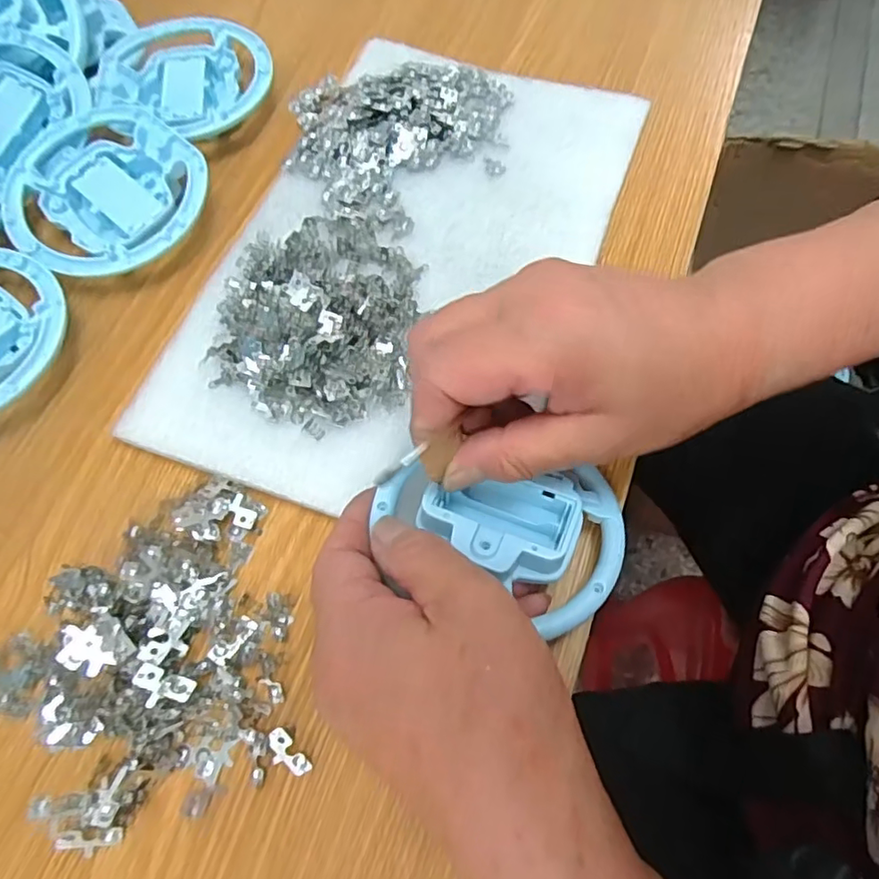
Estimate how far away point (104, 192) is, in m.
0.307
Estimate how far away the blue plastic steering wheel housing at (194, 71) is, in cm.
36.2
